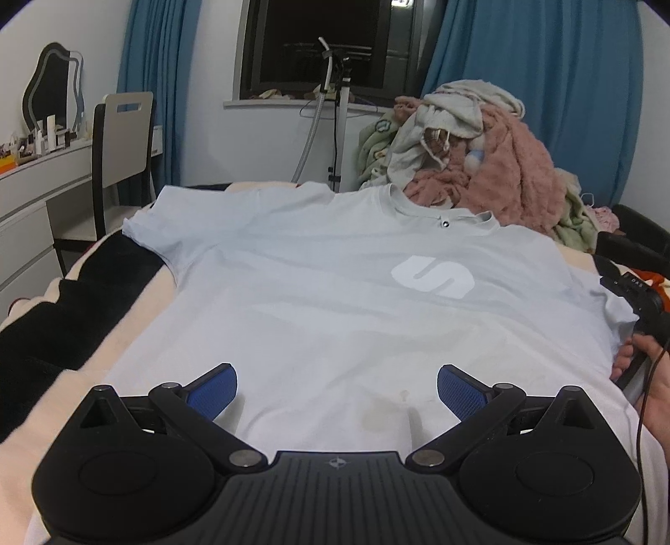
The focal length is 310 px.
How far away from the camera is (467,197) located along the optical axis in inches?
37.37

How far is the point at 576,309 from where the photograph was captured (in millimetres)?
313

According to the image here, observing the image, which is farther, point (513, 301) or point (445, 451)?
point (513, 301)

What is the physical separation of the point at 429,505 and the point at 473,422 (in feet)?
0.112

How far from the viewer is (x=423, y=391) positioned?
8.49 inches

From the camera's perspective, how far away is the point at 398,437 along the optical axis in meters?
0.183

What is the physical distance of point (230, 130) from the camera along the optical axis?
1480mm

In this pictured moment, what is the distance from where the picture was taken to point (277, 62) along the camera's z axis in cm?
135.9

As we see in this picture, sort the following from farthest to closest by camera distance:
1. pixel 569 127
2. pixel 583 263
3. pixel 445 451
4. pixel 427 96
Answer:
pixel 569 127
pixel 427 96
pixel 583 263
pixel 445 451

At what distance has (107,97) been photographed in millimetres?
667

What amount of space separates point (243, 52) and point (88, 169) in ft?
3.399

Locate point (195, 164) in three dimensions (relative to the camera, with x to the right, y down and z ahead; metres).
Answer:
(-0.841, -0.736, 1.573)

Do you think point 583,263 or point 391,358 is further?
point 583,263

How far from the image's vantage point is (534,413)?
3.09 inches

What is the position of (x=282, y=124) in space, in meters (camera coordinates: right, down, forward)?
(-0.300, -0.874, 1.450)

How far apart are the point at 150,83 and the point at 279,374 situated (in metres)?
1.868

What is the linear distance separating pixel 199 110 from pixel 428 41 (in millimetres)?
1323
